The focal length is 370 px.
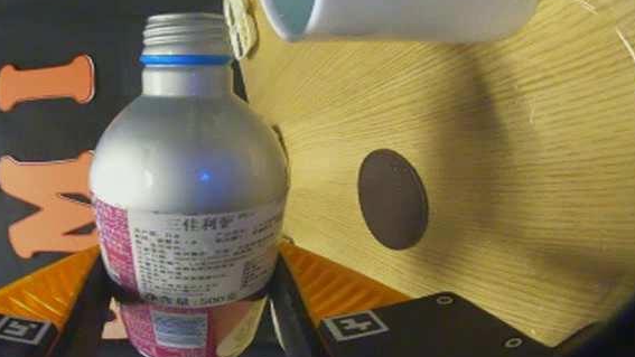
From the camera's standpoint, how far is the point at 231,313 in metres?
0.12

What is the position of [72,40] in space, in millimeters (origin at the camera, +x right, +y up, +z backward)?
(-628, 414, -739)

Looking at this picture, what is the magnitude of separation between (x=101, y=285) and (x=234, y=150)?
7.5 cm

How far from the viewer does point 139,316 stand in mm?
110

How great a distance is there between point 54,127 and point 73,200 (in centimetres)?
23.7

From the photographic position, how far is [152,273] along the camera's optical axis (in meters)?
0.10

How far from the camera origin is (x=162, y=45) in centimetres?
8.6

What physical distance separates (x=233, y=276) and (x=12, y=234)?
1025 mm

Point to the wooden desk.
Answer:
(549, 171)

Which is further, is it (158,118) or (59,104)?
(59,104)

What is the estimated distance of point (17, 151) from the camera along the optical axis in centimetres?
73.1

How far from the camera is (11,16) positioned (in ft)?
2.06

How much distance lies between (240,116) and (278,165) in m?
0.02

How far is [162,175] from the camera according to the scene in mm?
87

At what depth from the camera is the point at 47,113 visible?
0.75 m

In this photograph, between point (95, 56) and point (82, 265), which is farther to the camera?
point (95, 56)

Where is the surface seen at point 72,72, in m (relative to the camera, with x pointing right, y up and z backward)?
(-0.622, 0.310, -0.752)

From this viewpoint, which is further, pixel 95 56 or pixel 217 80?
pixel 95 56
